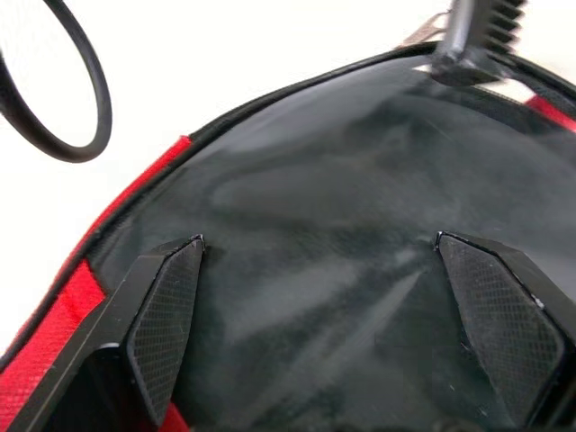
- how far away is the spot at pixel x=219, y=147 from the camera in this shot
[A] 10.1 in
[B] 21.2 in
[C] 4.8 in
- [C]
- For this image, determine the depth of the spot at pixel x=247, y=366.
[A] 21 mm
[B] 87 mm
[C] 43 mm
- [B]
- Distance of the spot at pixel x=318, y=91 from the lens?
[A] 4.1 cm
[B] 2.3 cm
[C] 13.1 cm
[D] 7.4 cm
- [C]
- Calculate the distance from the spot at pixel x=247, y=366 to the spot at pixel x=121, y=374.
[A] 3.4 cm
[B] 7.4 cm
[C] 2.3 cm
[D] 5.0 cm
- [A]
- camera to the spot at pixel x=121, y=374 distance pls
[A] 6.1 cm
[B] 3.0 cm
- [A]
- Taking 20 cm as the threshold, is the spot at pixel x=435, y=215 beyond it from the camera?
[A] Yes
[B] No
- [B]
